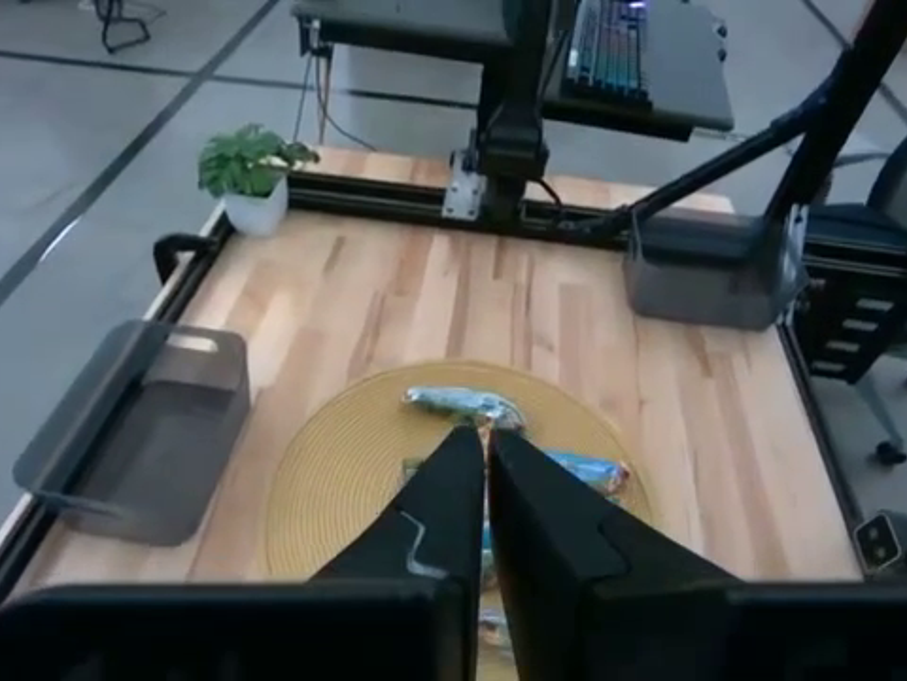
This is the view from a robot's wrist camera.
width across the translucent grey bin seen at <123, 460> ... 16 cm
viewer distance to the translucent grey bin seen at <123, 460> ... 59 cm
